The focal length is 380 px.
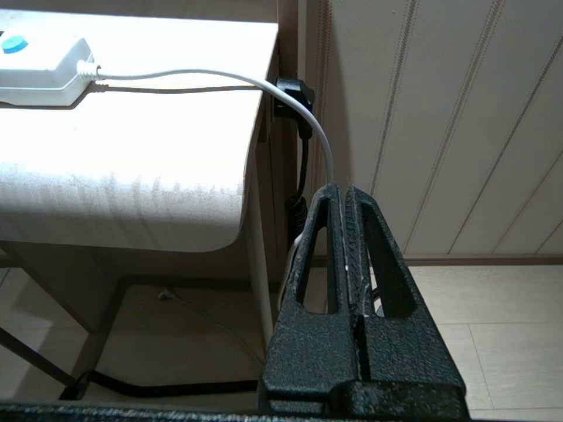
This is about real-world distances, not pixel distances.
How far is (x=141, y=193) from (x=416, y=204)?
702mm

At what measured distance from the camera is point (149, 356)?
2.840ft

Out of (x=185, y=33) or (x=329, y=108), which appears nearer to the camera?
(x=185, y=33)

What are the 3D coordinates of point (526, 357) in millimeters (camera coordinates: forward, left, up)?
(835, -572, -342)

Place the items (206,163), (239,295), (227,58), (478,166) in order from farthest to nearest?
(239,295) → (478,166) → (227,58) → (206,163)

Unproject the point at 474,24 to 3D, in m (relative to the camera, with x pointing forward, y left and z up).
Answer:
(0.535, -0.284, 0.275)

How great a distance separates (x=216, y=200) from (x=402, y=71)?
48.3cm

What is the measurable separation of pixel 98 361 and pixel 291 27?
829mm

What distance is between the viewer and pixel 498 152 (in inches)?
27.64

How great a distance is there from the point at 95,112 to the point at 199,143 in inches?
3.17

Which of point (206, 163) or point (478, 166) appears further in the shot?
point (478, 166)

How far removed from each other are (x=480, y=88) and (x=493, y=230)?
1.332ft

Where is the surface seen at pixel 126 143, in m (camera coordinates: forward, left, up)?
(0.251, 0.099, 0.043)

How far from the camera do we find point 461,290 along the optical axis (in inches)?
38.14

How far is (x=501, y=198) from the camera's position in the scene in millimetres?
793

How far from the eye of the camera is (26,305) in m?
0.942

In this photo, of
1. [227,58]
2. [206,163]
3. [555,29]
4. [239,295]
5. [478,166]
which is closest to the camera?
[206,163]

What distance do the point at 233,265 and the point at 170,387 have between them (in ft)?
0.962

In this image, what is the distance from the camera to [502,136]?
2.216 ft

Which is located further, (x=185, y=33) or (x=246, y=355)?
(x=246, y=355)

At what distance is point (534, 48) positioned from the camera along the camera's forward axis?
1.800 ft

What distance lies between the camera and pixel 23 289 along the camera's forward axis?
0.972 m

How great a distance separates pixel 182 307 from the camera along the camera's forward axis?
93.9 centimetres
